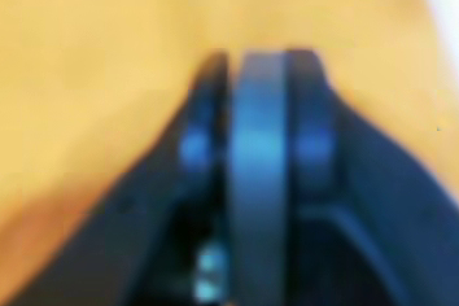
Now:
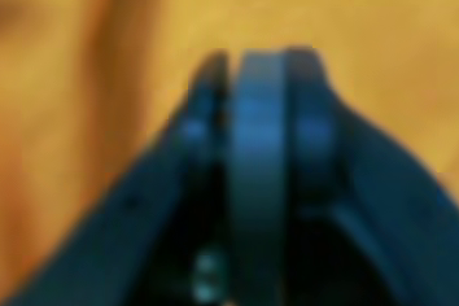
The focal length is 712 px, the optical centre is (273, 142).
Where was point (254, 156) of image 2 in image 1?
moved
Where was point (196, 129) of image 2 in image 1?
on the gripper
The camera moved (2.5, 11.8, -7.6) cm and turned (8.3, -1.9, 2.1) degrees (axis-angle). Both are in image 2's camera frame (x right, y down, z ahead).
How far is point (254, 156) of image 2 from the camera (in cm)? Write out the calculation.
Same point in image 1: it moved, so can't triangulate
Estimated depth ≈ 8.7 cm
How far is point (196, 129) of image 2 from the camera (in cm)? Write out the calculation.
Same point in image 1: it moves with the camera, so can't triangulate
Estimated depth ≈ 9.4 cm
